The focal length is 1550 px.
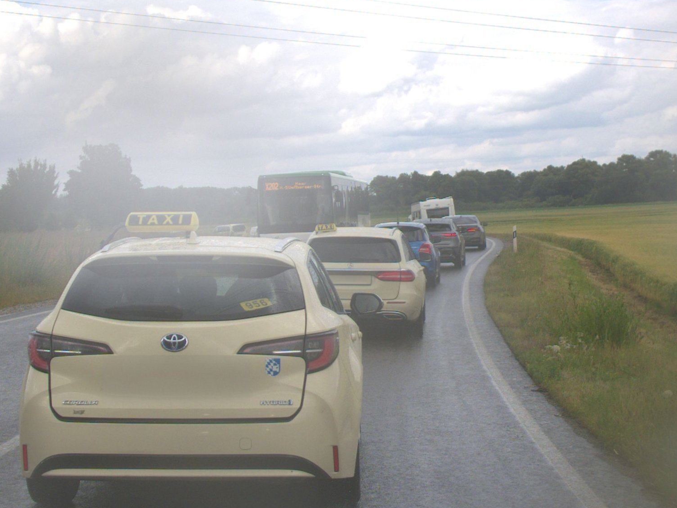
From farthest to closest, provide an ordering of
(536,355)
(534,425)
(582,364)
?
(536,355) → (582,364) → (534,425)

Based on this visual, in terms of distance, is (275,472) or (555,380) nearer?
(275,472)

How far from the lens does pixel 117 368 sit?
23.5ft

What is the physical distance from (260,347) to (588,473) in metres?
3.16

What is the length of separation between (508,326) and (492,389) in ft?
27.3

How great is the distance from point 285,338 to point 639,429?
13.4 feet

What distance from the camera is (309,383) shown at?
284 inches

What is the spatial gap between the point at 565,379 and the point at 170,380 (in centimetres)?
772

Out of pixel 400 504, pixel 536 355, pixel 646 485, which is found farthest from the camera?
pixel 536 355

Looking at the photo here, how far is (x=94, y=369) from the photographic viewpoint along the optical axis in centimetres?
719

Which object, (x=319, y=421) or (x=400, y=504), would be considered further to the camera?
(x=400, y=504)

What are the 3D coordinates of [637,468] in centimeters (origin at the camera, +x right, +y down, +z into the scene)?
(185, 131, 962)

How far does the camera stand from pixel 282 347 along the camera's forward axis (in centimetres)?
719

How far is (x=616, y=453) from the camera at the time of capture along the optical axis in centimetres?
1028

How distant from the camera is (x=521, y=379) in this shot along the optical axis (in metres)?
15.2

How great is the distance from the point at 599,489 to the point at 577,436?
7.43ft

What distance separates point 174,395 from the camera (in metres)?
7.16

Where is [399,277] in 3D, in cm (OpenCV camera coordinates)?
(78, 30, 1965)

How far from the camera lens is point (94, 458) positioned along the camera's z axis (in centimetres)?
714

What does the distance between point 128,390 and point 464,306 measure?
20314 millimetres

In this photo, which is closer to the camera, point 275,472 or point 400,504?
point 275,472

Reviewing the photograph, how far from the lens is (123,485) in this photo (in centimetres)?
712

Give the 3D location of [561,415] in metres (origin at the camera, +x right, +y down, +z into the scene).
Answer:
(1.77, 1.27, 12.36)
